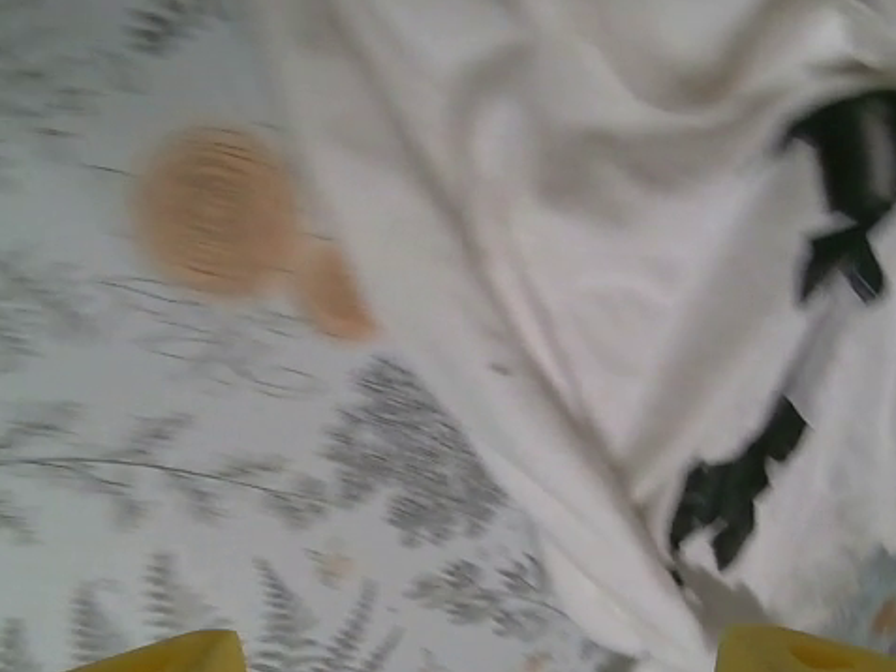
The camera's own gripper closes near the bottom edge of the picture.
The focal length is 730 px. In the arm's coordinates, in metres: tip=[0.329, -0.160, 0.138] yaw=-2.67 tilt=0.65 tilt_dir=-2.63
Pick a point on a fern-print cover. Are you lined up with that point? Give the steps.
Fern-print cover: pixel (113, 464)
Spot straight below the gripper: (183, 371)
Error right in the image ≈ -0.020 m
Error up in the image ≈ -0.020 m
Image right, in the arm's axes = (cos(yaw), sin(yaw)) = (cos(-2.67), sin(-2.67)) = (-0.891, -0.454)
Image up, in the arm's axes = (-sin(yaw), cos(yaw)) = (0.454, -0.891)
Move = error right * image right + error up * image up = -0.020 * (-0.891, -0.454) + (-0.020) * (0.454, -0.891) = (0.009, 0.027) m
Target = tip + move = (0.329, -0.160) + (0.009, 0.027) = (0.338, -0.133) m
Distance to move = sqrt(0.009^2 + 0.027^2) = 0.028 m
Lined up (within 0.02 m)? 0.028 >= 0.02, so no
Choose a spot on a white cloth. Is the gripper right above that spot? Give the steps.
White cloth: pixel (540, 126)
Spot straight below the gripper: (183, 371)
Error right in the image ≈ 0.114 m
Error up in the image ≈ 0.051 m
Image right, in the arm's axes = (cos(yaw), sin(yaw)) = (cos(-2.67), sin(-2.67)) = (-0.891, -0.454)
Image up, in the arm's axes = (-sin(yaw), cos(yaw)) = (0.454, -0.891)
Move = error right * image right + error up * image up = 0.114 * (-0.891, -0.454) + 0.051 * (0.454, -0.891) = (-0.078, -0.097) m
Target = tip + move = (0.329, -0.160) + (-0.078, -0.097) = (0.251, -0.257) m
Distance to move = sqrt((-0.078)^2 + (-0.097)^2) = 0.124 m
Lined up (within 0.02 m)? 0.124 >= 0.02, so no
